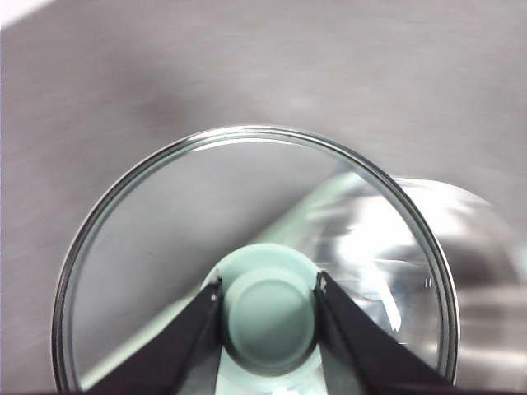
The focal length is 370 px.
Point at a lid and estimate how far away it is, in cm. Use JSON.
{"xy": [220, 191], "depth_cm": 36.9}
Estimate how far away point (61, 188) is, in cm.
37.5
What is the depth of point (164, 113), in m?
0.404
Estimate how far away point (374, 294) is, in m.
0.274
